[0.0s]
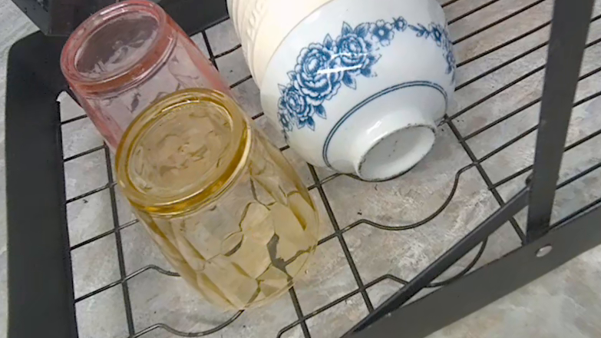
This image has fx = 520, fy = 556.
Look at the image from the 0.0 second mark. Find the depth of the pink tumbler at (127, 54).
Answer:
27.3 cm
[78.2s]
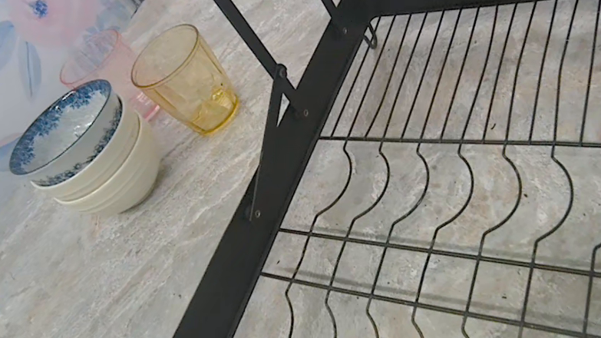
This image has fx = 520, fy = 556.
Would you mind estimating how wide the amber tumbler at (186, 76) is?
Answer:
7.5 cm
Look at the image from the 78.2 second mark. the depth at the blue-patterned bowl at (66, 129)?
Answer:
51.4 cm
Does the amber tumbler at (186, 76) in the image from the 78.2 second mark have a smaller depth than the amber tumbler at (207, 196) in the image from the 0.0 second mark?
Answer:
no
